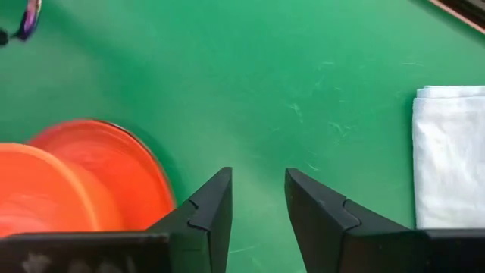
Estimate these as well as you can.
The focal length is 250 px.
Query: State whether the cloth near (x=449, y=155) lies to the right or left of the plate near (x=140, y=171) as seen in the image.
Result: right
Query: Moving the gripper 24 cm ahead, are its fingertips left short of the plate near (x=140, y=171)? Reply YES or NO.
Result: NO
